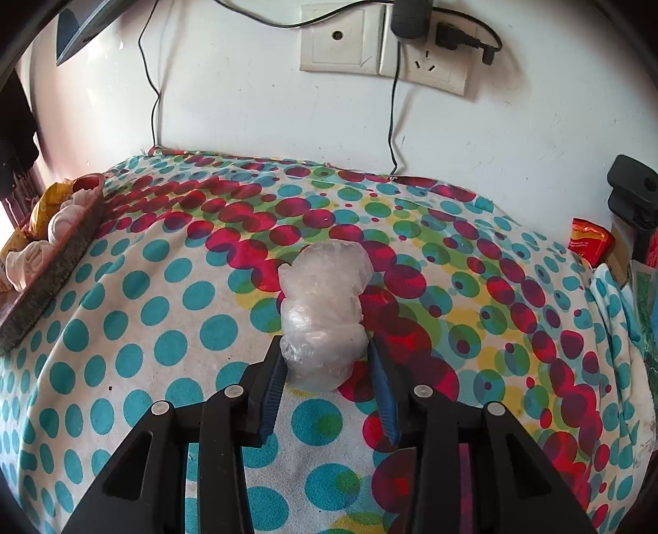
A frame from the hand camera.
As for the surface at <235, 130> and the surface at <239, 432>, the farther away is the surface at <235, 130>.
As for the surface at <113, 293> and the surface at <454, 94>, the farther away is the surface at <454, 94>.
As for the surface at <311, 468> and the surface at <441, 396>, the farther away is the surface at <311, 468>.
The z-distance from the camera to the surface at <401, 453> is 9.8cm.
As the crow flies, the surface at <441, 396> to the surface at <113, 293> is 21.3cm.
